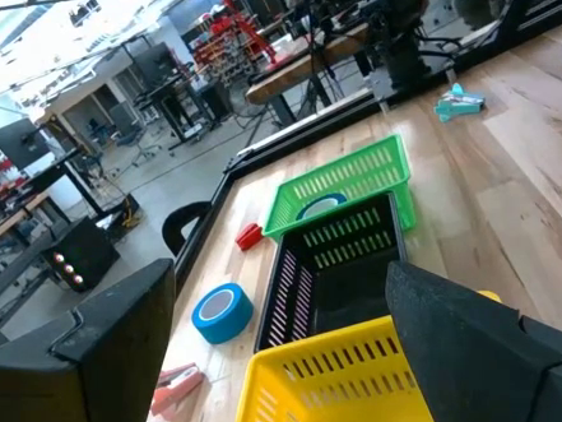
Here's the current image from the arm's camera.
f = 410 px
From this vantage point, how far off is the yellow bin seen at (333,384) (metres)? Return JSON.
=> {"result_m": 0.271}
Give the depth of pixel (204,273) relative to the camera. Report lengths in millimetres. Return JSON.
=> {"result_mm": 550}
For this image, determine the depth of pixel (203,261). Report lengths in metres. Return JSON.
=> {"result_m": 0.584}
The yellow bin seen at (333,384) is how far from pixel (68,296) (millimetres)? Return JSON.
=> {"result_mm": 3528}
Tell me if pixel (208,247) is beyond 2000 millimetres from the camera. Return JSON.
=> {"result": false}
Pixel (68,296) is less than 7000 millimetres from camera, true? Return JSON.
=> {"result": true}
